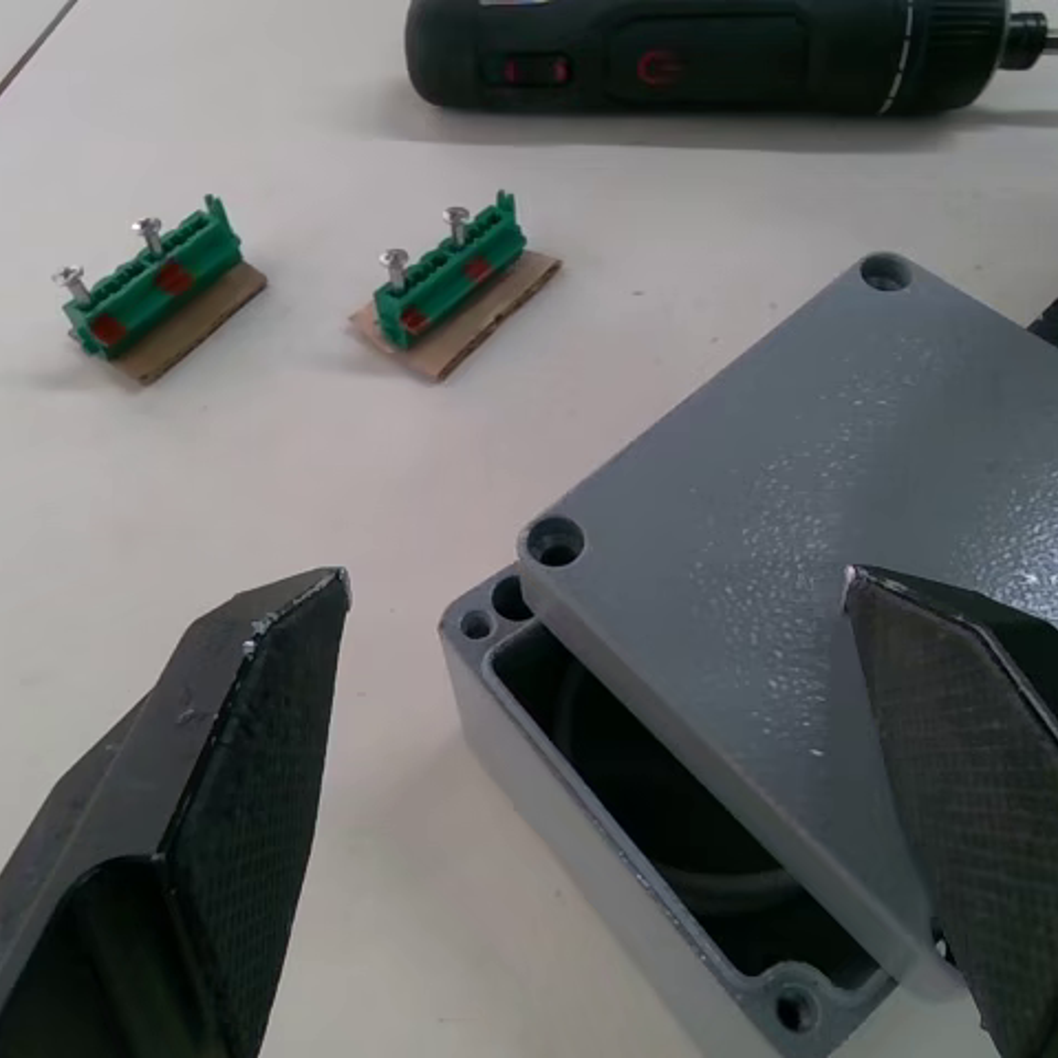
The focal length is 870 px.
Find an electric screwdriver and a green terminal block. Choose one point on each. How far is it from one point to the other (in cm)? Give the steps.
Electric screwdriver: pixel (849, 56), depth ≈ 23.8 cm
Green terminal block: pixel (437, 285), depth ≈ 20.6 cm
Difference in the image plane ≈ 13.2 cm
Depth difference = 23.8 - 20.6 = 3.2 cm
Straight-line distance = √(difference in the image plane² + depth difference²) = √(13.2² + 3.2²) = 13.6 cm
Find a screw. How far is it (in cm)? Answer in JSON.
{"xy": [393, 258], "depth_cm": 19.6}
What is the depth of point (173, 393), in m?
0.208
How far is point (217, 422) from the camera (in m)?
0.203
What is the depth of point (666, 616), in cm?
10.8
